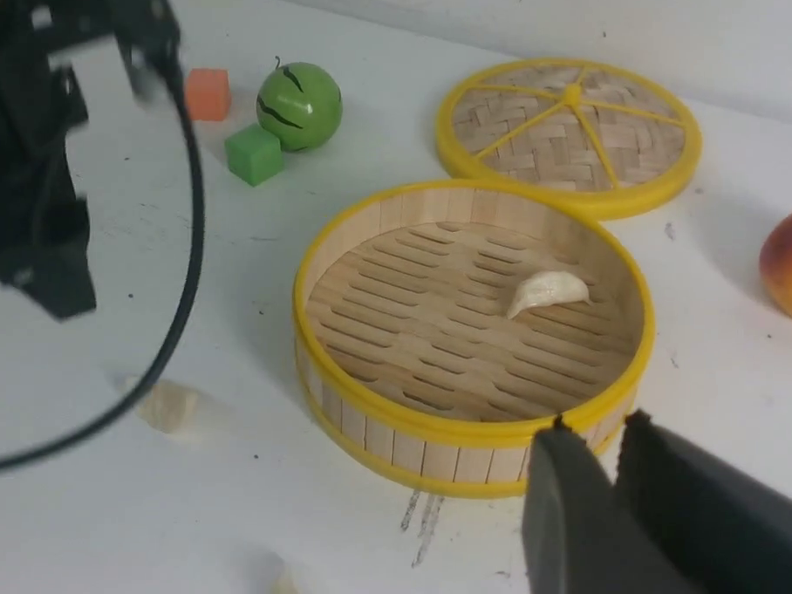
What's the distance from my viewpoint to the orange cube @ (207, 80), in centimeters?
72.9 centimeters or so.
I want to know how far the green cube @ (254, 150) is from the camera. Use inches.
Somewhere near 26.2 inches.
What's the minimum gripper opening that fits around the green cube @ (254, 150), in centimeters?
I'd put it at 5.1 centimeters.
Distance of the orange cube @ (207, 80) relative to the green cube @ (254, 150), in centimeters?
That's roughly 10.8 centimeters.
